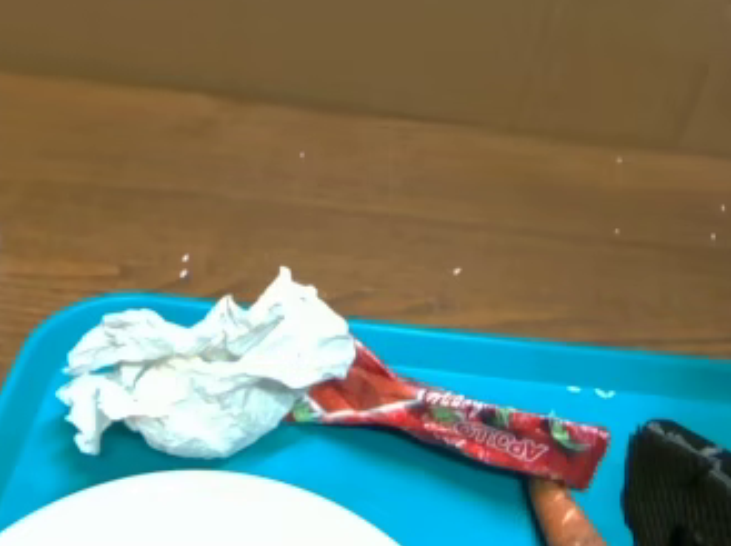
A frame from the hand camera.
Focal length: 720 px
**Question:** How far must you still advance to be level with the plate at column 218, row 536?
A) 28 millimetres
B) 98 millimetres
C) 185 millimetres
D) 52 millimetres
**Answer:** B

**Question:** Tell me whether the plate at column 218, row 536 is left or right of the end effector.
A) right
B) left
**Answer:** B

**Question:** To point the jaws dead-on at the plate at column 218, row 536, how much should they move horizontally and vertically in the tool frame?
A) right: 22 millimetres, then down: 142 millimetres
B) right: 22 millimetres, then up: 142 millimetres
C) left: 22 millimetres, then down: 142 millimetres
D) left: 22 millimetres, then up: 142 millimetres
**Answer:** C

